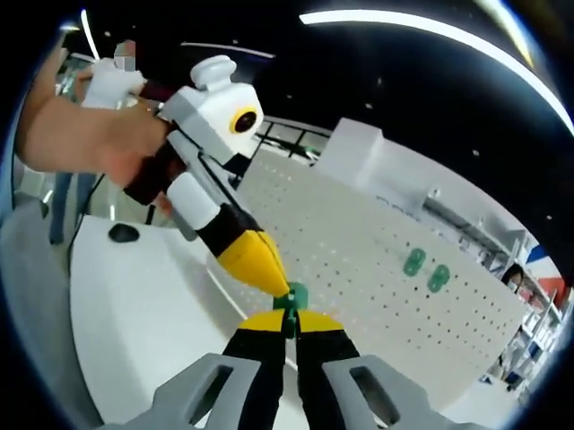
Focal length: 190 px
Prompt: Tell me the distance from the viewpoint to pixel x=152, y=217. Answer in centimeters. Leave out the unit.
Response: 80.0

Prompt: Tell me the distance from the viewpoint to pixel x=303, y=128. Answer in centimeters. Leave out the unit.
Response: 381.1

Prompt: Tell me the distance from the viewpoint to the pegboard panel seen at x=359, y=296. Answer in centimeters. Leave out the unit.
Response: 28.2

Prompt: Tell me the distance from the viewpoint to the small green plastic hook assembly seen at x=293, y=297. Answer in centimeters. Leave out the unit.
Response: 12.2

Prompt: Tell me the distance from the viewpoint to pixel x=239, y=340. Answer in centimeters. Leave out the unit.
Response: 6.7

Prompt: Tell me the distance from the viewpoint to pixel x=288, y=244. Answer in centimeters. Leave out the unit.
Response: 36.8

